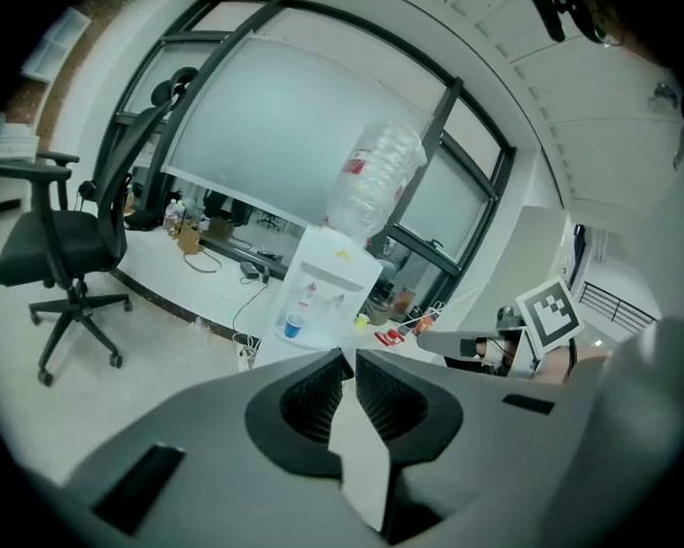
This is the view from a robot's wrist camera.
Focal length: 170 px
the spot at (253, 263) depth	111.0 centimetres
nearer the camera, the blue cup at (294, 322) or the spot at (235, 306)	the blue cup at (294, 322)
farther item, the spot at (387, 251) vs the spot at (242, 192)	the spot at (387, 251)
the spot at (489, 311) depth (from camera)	104.1 centimetres
